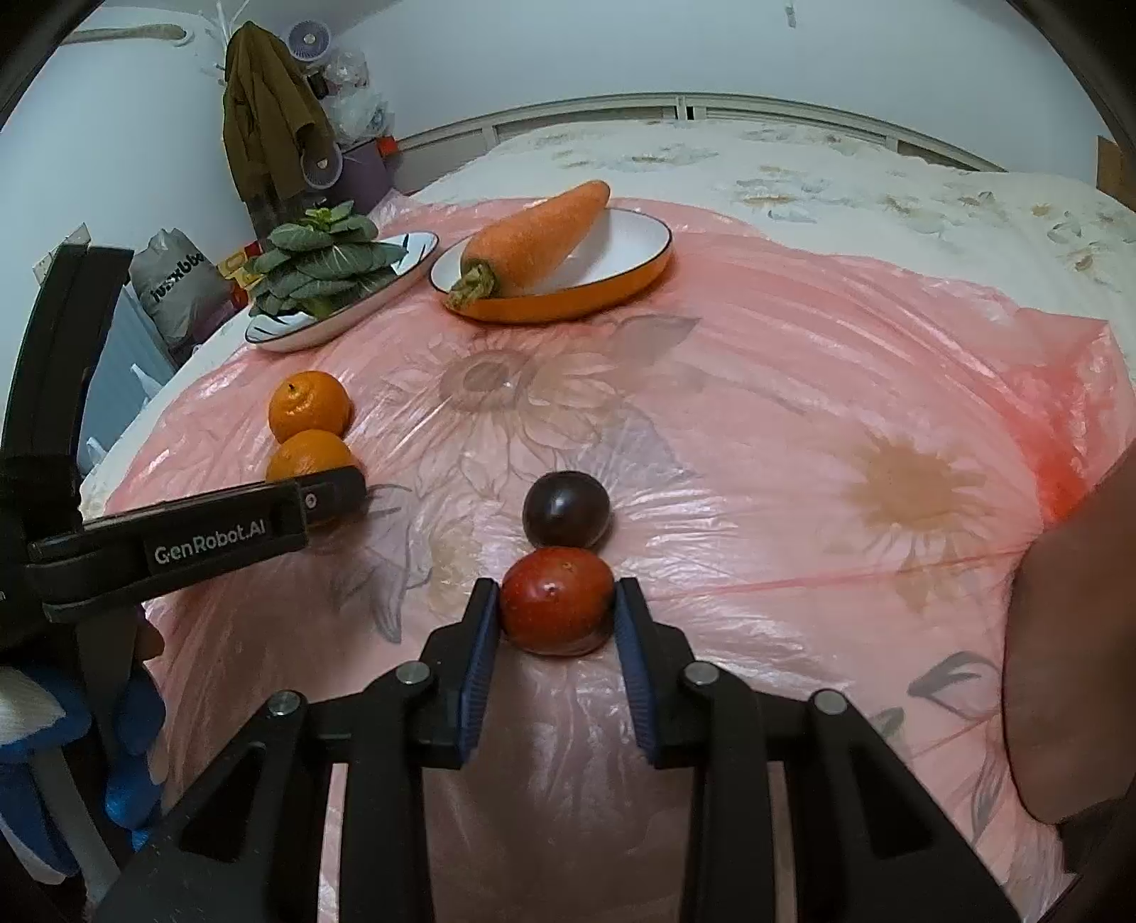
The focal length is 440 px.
toward the red fruit at column 558, row 594, the camera-relative depth direction for the carrot: closer
In this shot, the vertical image direction of the red fruit at column 558, row 594 with respect to the carrot is down.
